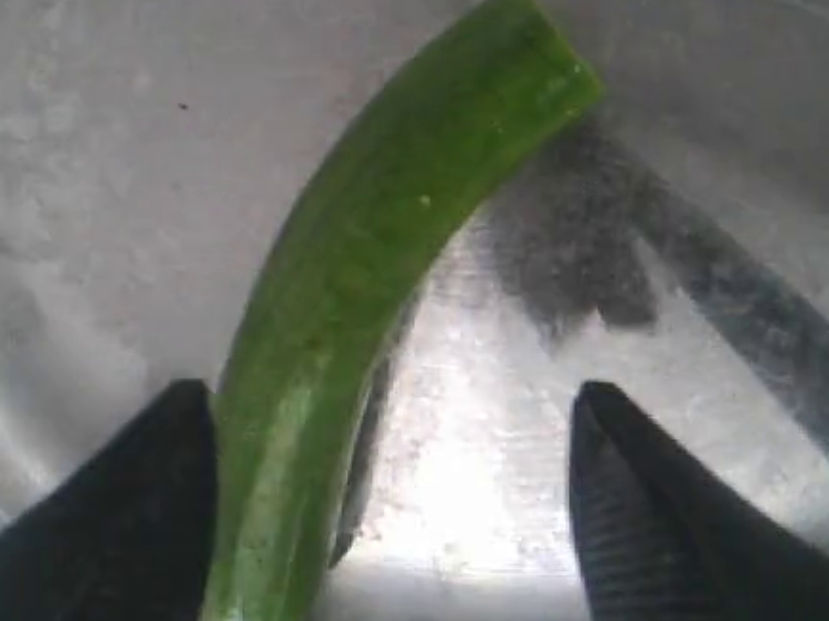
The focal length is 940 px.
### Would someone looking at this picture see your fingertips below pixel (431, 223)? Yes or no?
Yes

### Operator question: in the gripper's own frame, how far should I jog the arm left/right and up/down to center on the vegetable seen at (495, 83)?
Right by 1.6 centimetres and up by 3.8 centimetres

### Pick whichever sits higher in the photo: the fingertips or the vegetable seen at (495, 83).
The vegetable seen at (495, 83)

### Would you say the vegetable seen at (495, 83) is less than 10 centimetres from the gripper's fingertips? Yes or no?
Yes

